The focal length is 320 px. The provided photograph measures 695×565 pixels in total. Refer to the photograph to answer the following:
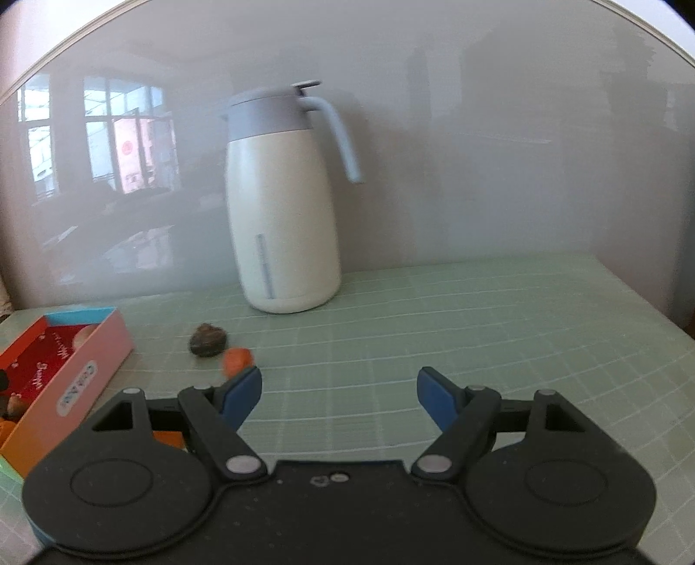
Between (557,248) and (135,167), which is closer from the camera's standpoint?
(135,167)

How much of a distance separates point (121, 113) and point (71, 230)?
10.07 inches

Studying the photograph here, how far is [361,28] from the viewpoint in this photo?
0.347m

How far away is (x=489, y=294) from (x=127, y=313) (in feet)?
1.761

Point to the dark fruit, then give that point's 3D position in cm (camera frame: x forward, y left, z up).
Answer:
(207,340), at (31.6, 13.9, -4.6)

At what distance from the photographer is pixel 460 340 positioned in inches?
12.24

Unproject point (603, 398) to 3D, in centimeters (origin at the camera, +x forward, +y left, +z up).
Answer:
(20.1, -22.6, -8.8)

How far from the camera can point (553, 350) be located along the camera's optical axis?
10.65 inches

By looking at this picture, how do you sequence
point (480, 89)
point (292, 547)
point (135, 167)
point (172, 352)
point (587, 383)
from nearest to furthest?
point (292, 547) < point (587, 383) < point (172, 352) < point (480, 89) < point (135, 167)

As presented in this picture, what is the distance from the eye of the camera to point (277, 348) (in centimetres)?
33.0

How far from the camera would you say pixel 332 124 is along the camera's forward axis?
1.044 feet

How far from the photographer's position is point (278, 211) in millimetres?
340

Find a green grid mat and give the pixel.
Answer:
(478,339)

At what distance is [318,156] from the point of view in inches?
13.62

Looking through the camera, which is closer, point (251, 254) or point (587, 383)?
point (587, 383)

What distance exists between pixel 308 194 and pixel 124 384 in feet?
0.957

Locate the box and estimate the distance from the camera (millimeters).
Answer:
(70, 383), 220 millimeters

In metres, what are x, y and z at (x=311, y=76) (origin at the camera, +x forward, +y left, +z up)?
(0.381, 0.042, 0.311)

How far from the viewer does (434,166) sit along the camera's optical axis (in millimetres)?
436

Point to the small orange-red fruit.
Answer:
(237, 360)

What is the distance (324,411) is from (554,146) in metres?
0.525
